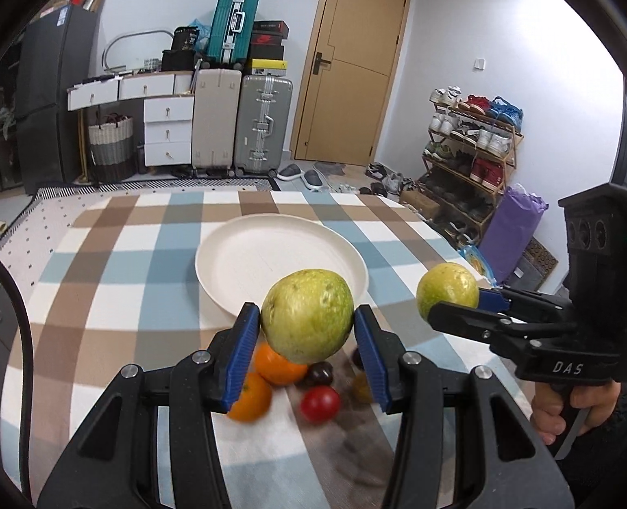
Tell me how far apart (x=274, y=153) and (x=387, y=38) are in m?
1.879

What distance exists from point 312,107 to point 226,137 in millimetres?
1028

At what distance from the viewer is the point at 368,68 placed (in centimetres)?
203.1

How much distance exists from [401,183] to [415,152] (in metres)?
0.422

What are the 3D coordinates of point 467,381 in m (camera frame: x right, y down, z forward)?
(0.052, 0.043, 0.065)

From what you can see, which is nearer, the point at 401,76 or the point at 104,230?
the point at 104,230

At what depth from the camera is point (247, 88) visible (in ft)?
4.686

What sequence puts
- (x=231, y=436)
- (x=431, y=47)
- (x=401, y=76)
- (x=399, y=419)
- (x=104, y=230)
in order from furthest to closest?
(x=401, y=76), (x=431, y=47), (x=104, y=230), (x=399, y=419), (x=231, y=436)

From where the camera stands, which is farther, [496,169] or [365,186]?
[365,186]

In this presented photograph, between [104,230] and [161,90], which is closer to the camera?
[104,230]

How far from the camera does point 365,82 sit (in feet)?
6.973

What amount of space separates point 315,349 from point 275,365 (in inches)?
4.52

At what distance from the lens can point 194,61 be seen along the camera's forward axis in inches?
48.41

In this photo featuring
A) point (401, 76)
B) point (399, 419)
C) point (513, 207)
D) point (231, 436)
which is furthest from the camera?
point (401, 76)

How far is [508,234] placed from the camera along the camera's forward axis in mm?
1287

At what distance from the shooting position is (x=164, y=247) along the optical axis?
0.337m

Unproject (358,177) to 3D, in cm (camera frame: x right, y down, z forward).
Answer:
(45.9, -77.4, 240.8)

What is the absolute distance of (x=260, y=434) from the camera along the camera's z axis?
0.174 m

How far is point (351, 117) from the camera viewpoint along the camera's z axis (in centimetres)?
235.3

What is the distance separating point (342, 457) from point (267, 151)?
1.915m

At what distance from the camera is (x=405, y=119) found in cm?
226.2

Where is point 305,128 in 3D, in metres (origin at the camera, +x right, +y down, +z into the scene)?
(-0.075, -1.265, 2.302)

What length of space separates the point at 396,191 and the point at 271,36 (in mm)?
1713
